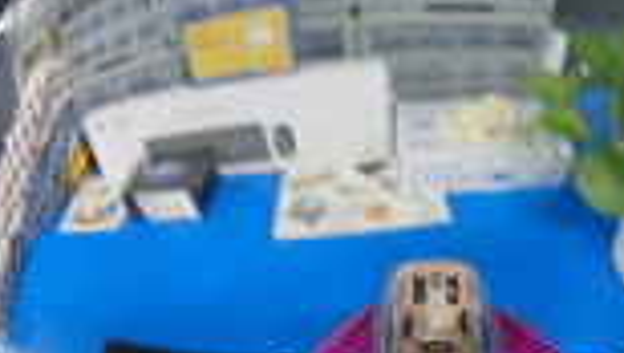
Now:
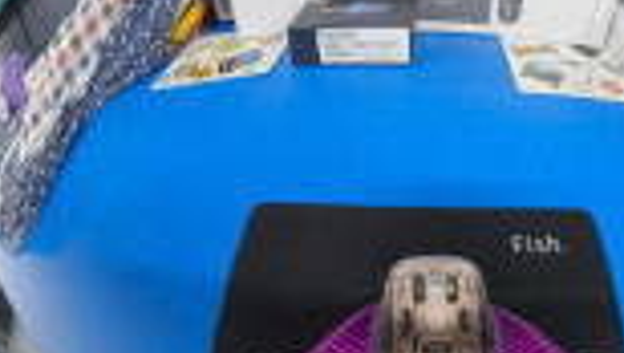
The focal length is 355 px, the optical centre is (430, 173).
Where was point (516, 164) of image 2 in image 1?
[247, 315]
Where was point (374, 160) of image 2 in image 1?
[161, 311]
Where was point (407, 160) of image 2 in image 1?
[178, 312]
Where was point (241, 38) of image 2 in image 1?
[109, 185]
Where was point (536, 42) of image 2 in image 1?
[318, 169]
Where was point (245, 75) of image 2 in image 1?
[107, 226]
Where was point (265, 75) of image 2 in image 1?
[118, 227]
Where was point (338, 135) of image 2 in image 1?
[146, 289]
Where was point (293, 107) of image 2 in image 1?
[127, 261]
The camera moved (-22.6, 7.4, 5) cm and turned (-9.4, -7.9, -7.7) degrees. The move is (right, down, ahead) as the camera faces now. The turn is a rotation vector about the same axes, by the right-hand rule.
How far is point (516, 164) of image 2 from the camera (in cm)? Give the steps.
In image 1: (247, 315)
Lens distortion: too large to triangulate
Depth ≈ 29.3 cm
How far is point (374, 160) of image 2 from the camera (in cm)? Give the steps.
In image 1: (161, 311)
Lens distortion: too large to triangulate
Depth ≈ 29.2 cm
